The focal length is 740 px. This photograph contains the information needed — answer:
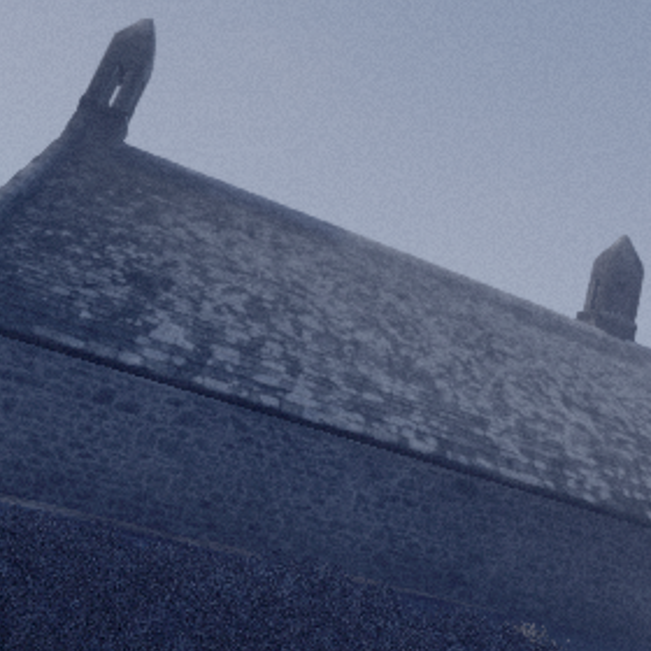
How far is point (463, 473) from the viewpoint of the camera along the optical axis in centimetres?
1833

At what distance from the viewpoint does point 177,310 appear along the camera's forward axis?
1849 cm

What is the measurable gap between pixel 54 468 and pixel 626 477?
1413cm

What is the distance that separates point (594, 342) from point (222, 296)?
46.4ft

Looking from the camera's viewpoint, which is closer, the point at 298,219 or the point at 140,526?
the point at 140,526

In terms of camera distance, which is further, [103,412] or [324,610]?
[103,412]

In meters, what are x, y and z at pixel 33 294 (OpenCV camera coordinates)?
(-6.03, -0.79, 17.14)

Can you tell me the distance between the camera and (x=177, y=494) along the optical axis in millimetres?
16854

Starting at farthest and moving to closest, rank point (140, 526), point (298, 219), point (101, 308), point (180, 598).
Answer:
point (298, 219), point (101, 308), point (140, 526), point (180, 598)

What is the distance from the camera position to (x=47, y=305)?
55.9 feet

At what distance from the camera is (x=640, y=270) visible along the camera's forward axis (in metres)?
27.6

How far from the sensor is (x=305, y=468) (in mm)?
17488

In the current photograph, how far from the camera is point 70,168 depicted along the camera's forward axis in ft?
69.7

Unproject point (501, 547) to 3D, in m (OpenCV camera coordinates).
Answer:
(4.32, 5.25, 18.41)

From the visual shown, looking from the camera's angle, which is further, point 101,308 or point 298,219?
point 298,219

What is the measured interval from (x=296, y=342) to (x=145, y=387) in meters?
3.95

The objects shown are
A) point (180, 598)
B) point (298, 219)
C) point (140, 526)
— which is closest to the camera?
point (180, 598)

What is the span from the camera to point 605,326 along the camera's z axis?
26915 mm

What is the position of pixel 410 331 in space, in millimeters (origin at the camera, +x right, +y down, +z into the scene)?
(2545, 127, 21650)

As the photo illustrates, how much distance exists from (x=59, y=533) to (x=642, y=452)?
16.7 m

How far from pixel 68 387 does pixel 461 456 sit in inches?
348

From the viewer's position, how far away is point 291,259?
22.1m

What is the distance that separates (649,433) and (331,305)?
35.5 feet
